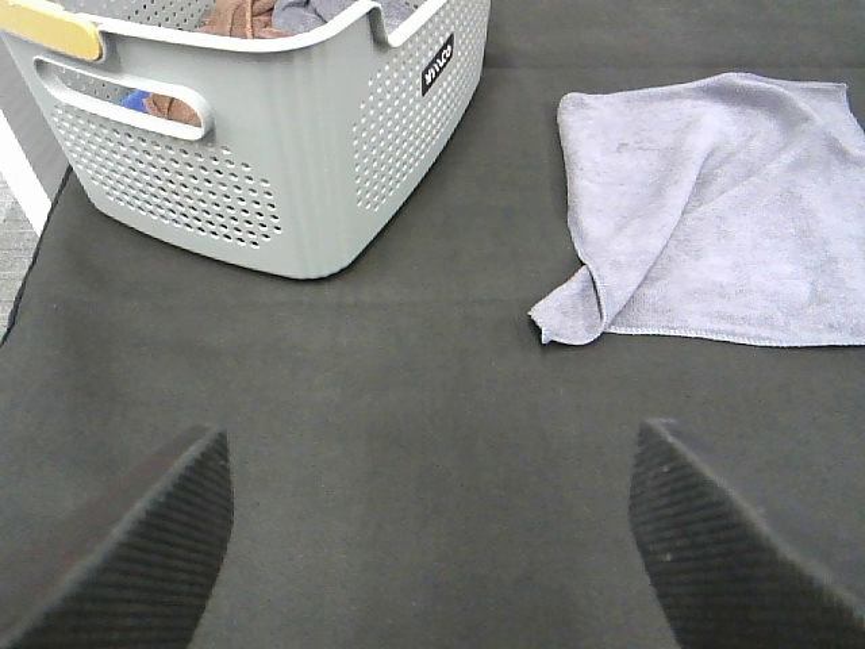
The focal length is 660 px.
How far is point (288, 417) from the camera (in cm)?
41.5
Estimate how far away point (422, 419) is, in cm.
41.5
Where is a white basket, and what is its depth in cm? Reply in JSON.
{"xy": [322, 129], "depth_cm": 38.8}
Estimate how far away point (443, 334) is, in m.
0.46
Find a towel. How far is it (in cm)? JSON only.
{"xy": [717, 189], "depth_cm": 55.5}
